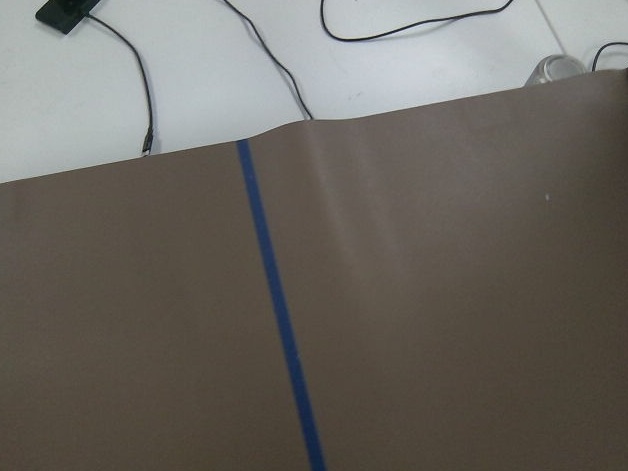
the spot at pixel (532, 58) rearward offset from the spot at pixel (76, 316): 8.6 inches
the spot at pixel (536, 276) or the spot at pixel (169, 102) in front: the spot at pixel (536, 276)
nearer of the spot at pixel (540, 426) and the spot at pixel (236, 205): the spot at pixel (540, 426)
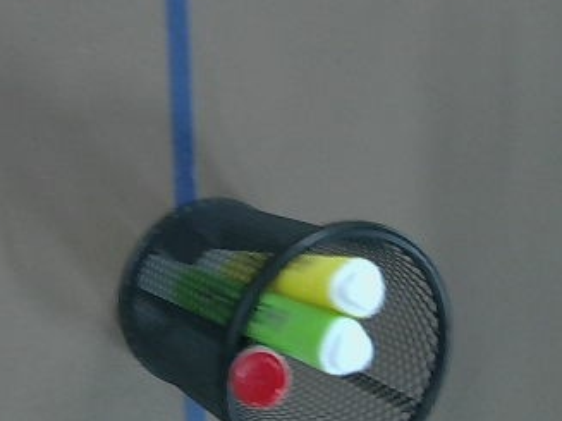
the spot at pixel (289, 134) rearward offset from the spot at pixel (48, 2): 2.5 inches
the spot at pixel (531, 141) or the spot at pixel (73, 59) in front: the spot at pixel (73, 59)
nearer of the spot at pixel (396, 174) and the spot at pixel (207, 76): the spot at pixel (207, 76)
